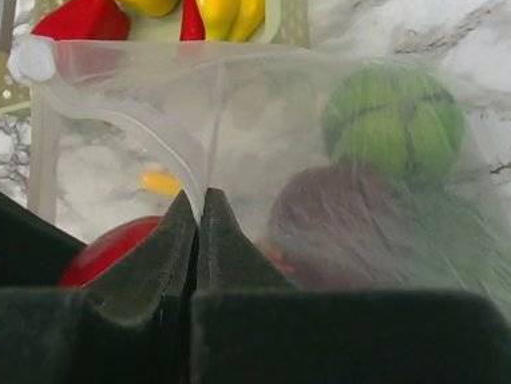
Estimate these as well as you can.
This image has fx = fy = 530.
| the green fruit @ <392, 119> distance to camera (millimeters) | 341 |
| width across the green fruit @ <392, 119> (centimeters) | 8.7 |
